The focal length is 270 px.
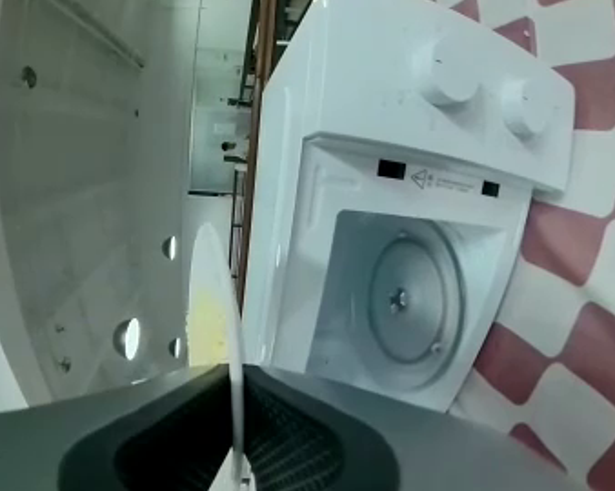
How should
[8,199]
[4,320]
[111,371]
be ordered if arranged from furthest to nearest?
1. [111,371]
2. [8,199]
3. [4,320]

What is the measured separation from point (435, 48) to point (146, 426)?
0.198 metres

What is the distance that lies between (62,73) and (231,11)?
141.30 inches

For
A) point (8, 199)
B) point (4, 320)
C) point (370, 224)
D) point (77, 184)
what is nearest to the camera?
point (370, 224)

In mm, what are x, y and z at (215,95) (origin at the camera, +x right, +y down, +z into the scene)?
(-1727, -3022, 4824)

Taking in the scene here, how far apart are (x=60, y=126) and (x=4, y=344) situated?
3207 mm

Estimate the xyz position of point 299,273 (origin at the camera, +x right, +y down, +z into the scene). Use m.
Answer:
(-0.006, 0.020, 0.199)

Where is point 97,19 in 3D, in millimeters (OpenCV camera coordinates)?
(-2832, -3333, 2476)

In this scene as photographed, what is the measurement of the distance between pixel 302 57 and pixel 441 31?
0.089 m

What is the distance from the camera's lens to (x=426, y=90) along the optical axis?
14.2 cm

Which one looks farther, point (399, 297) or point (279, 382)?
point (399, 297)

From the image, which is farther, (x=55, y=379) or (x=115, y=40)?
(x=115, y=40)

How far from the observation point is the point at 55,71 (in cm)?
210.8

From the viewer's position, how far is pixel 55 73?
2.113 m

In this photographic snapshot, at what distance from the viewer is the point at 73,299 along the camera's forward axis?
3.149 m

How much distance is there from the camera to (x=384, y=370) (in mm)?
401

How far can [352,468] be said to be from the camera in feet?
0.186

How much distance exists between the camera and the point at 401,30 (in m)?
0.135

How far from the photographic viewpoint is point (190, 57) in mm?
4394

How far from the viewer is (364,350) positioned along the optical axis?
1.510 ft

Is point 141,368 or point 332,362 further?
point 141,368

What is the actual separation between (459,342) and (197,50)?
6.153m

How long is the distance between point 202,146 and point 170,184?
1.053m
